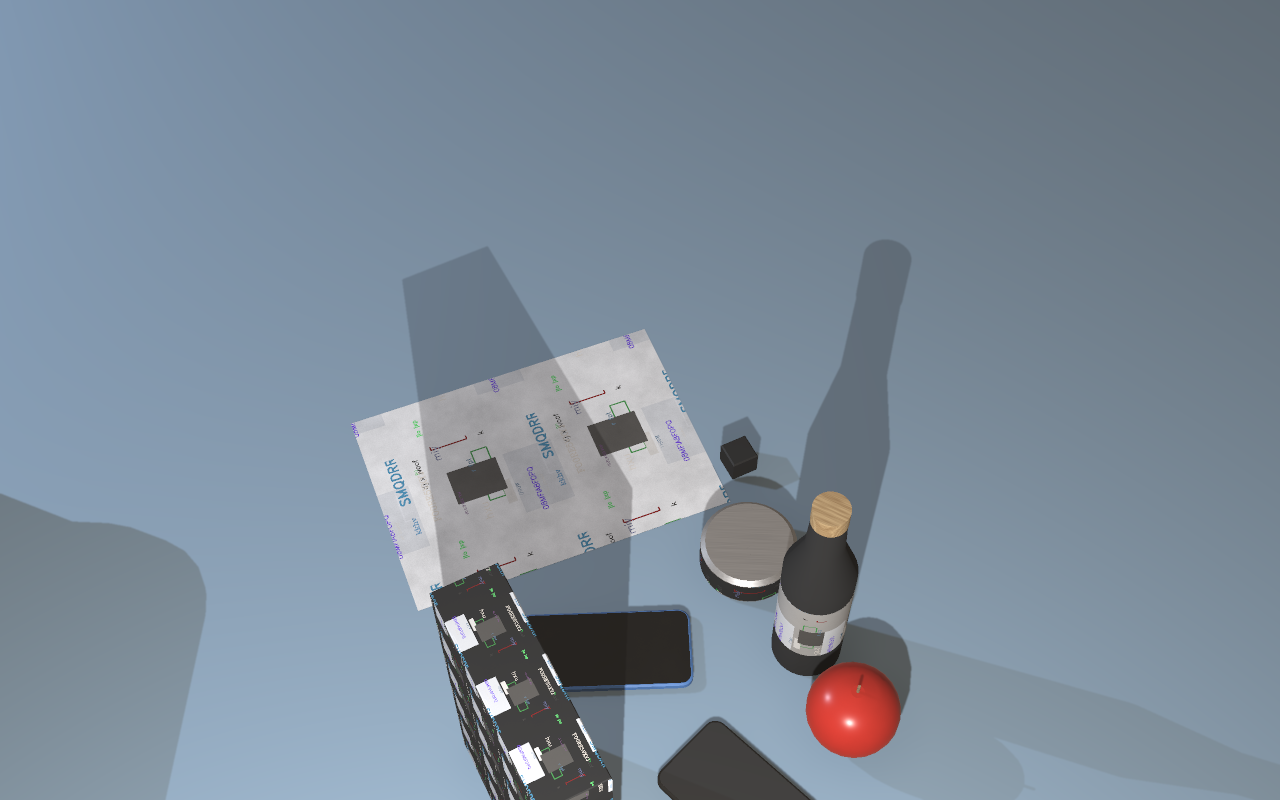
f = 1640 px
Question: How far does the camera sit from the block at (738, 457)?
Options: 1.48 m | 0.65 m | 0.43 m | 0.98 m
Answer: 1.48 m

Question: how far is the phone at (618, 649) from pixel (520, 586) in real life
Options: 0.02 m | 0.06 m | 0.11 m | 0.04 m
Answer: 0.11 m

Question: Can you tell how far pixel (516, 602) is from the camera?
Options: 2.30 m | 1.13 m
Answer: 1.13 m

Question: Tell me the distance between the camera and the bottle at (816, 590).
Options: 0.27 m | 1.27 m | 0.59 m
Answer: 1.27 m

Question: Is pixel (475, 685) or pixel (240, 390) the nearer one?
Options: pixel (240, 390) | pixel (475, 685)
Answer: pixel (475, 685)

